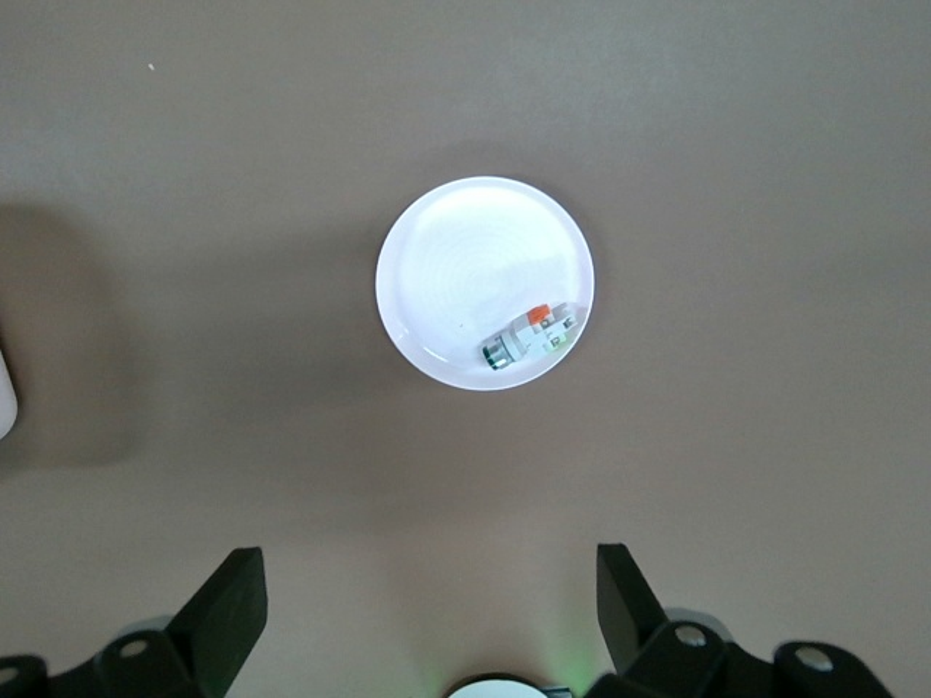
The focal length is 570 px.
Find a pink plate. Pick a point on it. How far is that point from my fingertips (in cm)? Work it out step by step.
Where the fingertips would meet: pixel (431, 556), depth ≈ 16.4 cm
Pink plate: pixel (453, 247), depth ≈ 45.9 cm
Forward = object depth - fingertip depth = 45.9 - 16.4 = 29.5 cm
Right of the fingertips ≈ -0.2 cm
Down from the fingertips ≈ -14.4 cm
Distance = √(forward² + right² + down²) = √(29.5² + (-0.2)² + (-14.4)²) = 32.8 cm
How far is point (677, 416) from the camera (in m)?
0.517
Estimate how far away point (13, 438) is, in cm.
54.9
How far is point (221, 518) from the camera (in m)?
0.571
